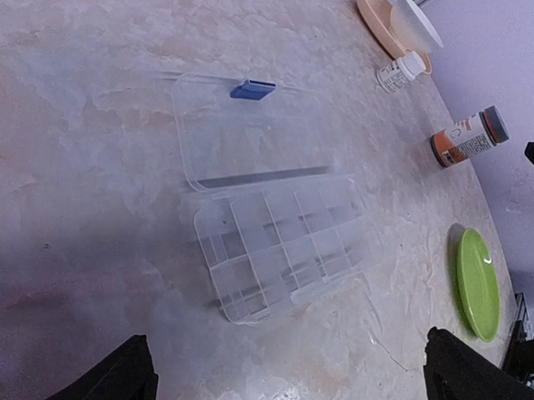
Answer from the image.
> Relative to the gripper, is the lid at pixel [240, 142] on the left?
yep
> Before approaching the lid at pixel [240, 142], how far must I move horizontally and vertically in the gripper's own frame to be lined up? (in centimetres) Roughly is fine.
The gripper should go 3 cm to the left and 3 cm up.
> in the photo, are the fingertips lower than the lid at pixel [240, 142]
Yep.
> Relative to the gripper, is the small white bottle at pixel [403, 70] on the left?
nope
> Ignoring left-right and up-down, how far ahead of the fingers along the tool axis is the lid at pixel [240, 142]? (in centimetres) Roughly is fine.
Roughly 13 cm ahead of the tips.
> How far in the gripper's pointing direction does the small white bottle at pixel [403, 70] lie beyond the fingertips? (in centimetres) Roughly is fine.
33 cm from the fingertips.
